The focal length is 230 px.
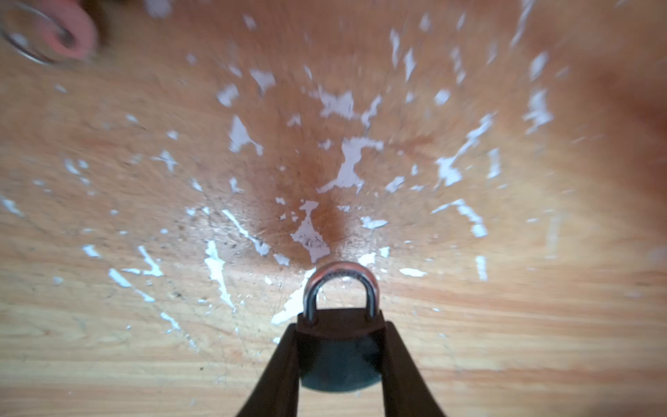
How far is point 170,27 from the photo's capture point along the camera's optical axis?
86 millimetres

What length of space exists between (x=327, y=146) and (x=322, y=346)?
7.6cm

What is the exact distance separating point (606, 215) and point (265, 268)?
21.8 centimetres

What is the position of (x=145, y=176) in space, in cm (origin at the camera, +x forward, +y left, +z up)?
(10.2, 8.0, 1.3)

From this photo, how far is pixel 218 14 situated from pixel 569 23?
159 millimetres

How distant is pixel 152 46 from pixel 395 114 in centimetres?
10.1

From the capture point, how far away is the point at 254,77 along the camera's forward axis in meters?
0.095

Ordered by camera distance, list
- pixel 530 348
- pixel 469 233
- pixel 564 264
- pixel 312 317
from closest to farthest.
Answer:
pixel 312 317
pixel 469 233
pixel 564 264
pixel 530 348

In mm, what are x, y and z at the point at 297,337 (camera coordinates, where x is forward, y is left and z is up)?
(85, 13, -43)

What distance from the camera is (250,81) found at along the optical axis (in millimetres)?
96

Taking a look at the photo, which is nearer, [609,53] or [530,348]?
[609,53]

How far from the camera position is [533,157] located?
12.8cm

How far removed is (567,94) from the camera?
4.67 inches

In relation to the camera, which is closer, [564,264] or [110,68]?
[110,68]

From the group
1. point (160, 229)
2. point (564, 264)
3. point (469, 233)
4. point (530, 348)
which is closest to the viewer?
point (160, 229)

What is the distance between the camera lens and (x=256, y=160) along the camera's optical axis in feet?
0.348

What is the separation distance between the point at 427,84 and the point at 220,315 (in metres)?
0.151

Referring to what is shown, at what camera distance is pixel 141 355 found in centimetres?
13.0

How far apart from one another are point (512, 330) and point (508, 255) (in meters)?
0.064

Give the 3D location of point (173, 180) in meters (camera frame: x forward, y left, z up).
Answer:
(0.104, 0.070, 0.012)

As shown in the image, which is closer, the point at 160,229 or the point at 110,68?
the point at 110,68

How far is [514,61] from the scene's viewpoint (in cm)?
10.9

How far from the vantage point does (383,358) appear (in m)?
0.084
